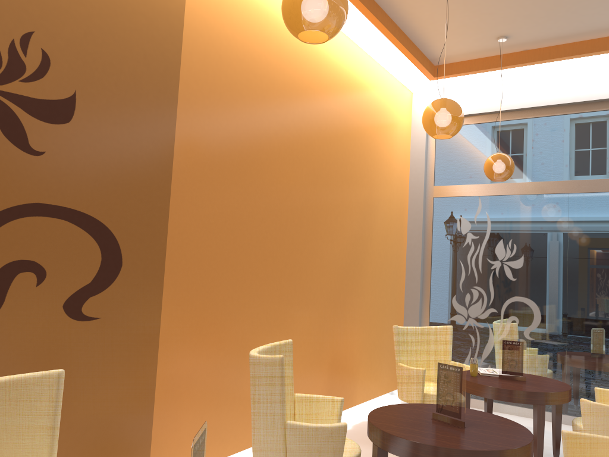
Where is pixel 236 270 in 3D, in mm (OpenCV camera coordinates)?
(-504, 311, 3906)

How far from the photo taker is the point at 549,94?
5980mm

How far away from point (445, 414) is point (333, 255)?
2.39 meters

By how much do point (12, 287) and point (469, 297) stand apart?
5.11 m

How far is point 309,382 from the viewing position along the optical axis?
4.77 metres

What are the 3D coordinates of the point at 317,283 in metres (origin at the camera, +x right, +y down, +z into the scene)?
(0.12, 0.51, 4.88)

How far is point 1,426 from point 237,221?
7.14ft

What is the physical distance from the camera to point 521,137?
6.18m

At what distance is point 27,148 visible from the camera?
2579mm

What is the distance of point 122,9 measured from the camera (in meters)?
3.05

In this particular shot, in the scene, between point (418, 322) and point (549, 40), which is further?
point (418, 322)

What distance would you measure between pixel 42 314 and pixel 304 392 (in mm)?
2649

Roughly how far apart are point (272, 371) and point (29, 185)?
5.05 ft

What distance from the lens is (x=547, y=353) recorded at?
5803 millimetres

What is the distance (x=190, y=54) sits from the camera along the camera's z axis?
350 centimetres

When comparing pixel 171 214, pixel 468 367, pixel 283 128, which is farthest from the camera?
pixel 468 367

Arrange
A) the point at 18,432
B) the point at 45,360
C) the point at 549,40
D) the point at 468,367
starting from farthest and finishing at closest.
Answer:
1. the point at 549,40
2. the point at 468,367
3. the point at 45,360
4. the point at 18,432

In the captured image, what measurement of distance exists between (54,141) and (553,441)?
14.2ft

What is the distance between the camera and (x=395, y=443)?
2.62 m

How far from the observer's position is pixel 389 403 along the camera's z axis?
6.16 metres

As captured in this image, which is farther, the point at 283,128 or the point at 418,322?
the point at 418,322

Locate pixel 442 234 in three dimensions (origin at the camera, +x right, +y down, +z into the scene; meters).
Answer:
(1.72, 0.08, 6.58)

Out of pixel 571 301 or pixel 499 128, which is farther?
pixel 499 128
